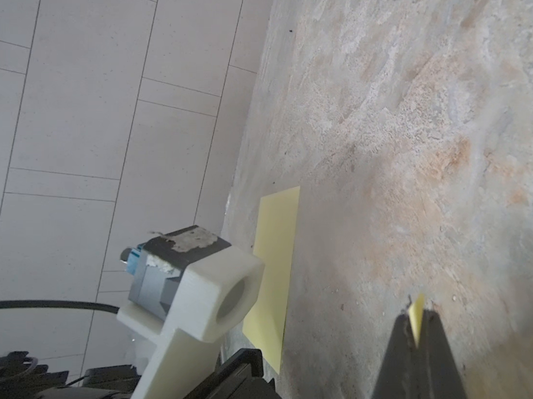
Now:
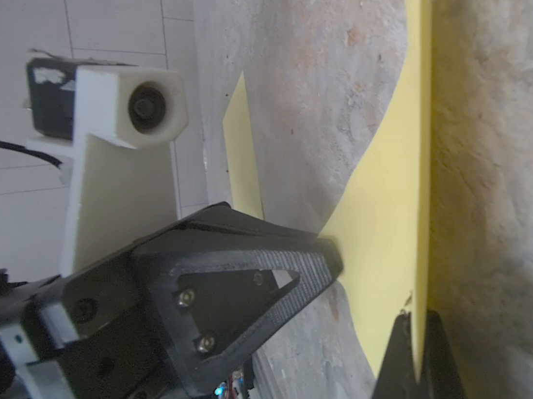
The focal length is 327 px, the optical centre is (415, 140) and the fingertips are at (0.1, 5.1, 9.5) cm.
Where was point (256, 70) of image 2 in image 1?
[316, 205]
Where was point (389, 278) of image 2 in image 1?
out of view
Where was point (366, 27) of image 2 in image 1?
[455, 326]
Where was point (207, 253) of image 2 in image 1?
out of view
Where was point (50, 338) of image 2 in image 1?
out of view
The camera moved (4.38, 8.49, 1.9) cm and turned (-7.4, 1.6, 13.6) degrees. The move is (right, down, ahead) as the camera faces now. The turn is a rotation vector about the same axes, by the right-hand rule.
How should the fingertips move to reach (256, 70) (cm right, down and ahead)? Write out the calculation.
In image 1: (316, 205)
Lens distortion: small, but non-square pixels can throw off triangulation
Depth by eye ~ 25.5 cm
Right of the camera ~ -12.4 cm
Down from the camera ~ -5.1 cm
From the fingertips = (right, down, depth) - fingertips = (-12.4, -5.1, 25.5) - (0.1, 5.1, 9.5) = (-12.5, -10.2, 16.0) cm
Between the fingers? no
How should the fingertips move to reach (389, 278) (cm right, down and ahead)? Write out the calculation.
In image 1: out of view, so can't triangulate
Depth by eye ~ 11.3 cm
Right of the camera ~ -0.9 cm
Down from the camera ~ 4.5 cm
From the fingertips = (right, down, depth) - fingertips = (-0.9, 4.5, 11.3) - (0.1, 5.1, 9.5) = (-1.0, -0.6, 1.8) cm
Between the fingers? no
